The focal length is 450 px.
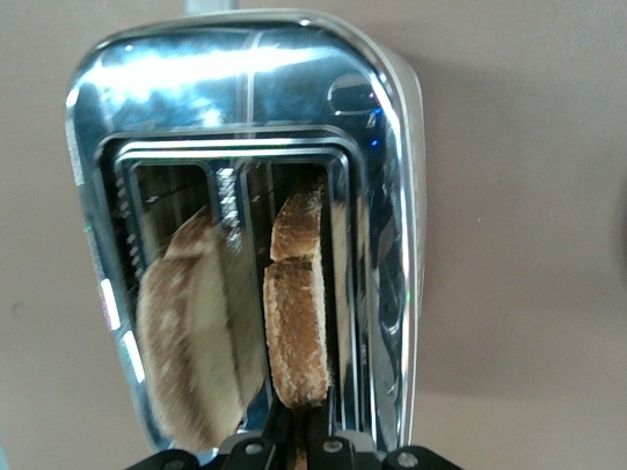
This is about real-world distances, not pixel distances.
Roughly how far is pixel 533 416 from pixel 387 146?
344mm

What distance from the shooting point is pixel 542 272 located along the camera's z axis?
13.66 inches

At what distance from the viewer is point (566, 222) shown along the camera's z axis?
330 mm

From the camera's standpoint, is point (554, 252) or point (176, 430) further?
point (554, 252)

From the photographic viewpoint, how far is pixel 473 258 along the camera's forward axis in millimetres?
357

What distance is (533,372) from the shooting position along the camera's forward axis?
14.85 inches

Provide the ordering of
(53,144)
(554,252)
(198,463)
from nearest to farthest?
(198,463) → (554,252) → (53,144)

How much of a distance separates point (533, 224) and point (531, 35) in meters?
0.135

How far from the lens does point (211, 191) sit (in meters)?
0.193

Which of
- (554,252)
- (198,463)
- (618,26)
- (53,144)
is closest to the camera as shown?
(198,463)

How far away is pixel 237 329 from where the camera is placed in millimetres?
213

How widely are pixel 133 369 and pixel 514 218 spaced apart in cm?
28.1

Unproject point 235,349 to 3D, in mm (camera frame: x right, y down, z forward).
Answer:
(-37, 55, 216)

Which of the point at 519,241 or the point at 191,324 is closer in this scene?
the point at 191,324

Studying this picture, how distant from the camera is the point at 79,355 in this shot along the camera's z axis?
1.648ft

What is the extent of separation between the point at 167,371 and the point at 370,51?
0.139 meters

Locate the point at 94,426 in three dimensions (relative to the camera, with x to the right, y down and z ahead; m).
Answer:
(-0.260, 0.228, 0.537)

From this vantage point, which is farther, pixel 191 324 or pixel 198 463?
pixel 191 324

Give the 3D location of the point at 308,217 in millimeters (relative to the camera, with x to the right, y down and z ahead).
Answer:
(-2, -7, 171)

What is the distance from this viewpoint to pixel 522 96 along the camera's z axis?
311mm

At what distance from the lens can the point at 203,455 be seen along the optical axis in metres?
0.189

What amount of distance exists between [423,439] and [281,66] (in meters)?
0.390

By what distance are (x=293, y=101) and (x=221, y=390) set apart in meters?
0.128
